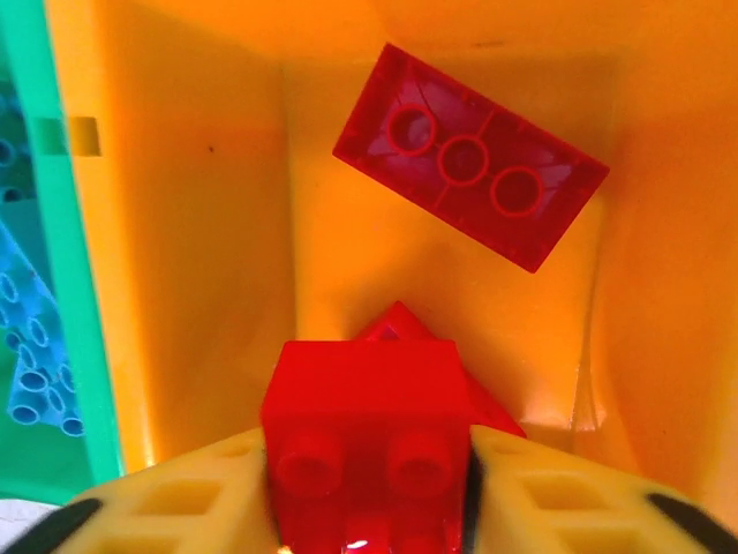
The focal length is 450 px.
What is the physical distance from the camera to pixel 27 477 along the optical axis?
172 mm

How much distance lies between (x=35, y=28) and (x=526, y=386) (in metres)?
0.154

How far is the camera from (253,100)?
0.124m

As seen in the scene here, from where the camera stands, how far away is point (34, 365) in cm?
14.2

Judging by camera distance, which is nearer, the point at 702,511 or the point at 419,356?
the point at 702,511

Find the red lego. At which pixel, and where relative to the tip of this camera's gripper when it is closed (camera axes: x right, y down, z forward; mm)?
[363,394], offset (-1, -16, -19)

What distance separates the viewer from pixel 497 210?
11.9 centimetres

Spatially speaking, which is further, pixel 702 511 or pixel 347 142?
pixel 347 142

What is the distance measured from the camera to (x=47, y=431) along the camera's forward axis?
0.620ft

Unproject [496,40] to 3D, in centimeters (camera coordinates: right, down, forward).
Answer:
(3.4, -6.0, 11.4)

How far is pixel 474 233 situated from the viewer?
4.80 inches

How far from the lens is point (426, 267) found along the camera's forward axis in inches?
5.83

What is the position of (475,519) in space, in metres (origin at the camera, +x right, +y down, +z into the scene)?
(0.019, 0.040, 0.075)

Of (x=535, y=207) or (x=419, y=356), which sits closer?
(x=419, y=356)

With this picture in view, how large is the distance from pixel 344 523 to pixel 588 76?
0.400ft

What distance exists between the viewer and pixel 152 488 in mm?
67

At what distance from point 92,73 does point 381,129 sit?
6.7cm

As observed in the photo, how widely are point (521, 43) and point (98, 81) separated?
9.7 cm
